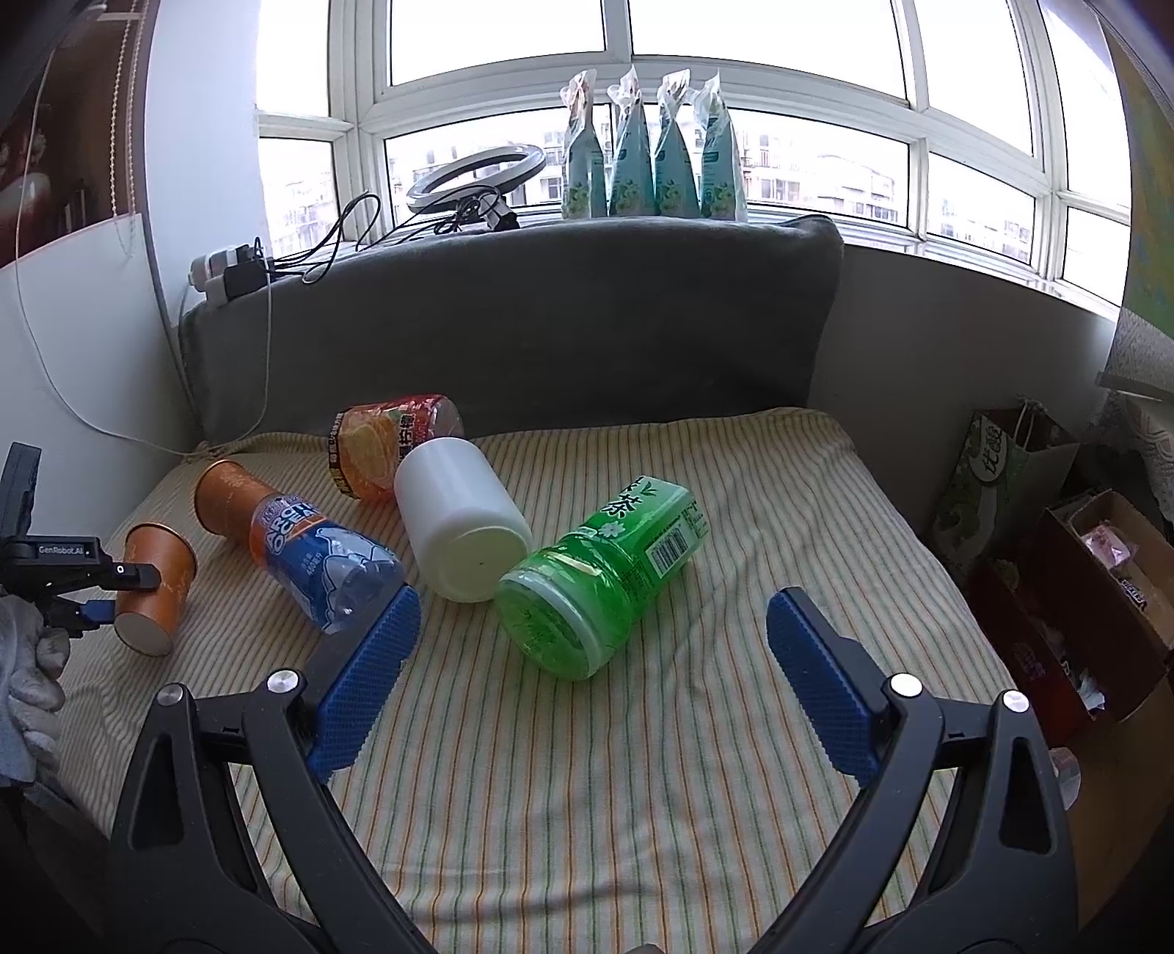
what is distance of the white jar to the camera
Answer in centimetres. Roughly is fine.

23

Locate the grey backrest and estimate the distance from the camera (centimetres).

(514, 331), 43 cm

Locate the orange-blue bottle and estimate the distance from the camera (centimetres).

(323, 558), 21 cm

